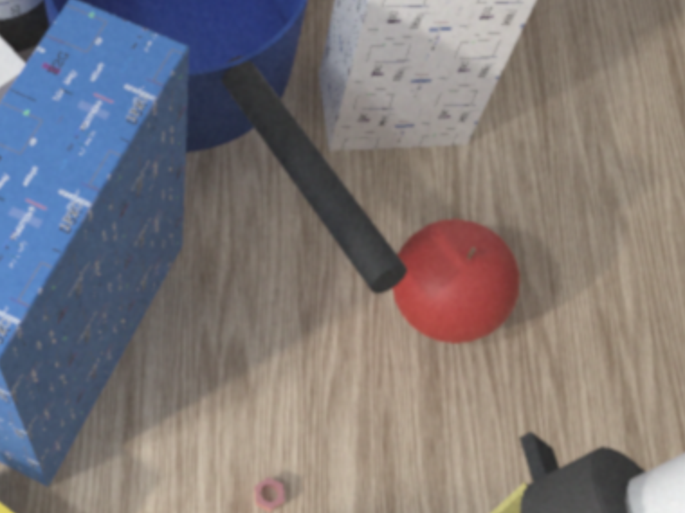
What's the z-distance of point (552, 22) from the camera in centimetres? Point (552, 22) sits about 81.6cm away.
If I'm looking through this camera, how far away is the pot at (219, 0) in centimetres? That's 78.2cm.
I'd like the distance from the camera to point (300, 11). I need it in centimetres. Around 67.4cm.
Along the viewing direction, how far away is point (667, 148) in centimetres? Roughly 78.3cm.
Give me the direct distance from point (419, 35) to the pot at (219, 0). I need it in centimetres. 20.1cm or so.
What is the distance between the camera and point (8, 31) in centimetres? Looks like 72.2cm.
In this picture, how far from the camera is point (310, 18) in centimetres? Maybe 79.0cm.
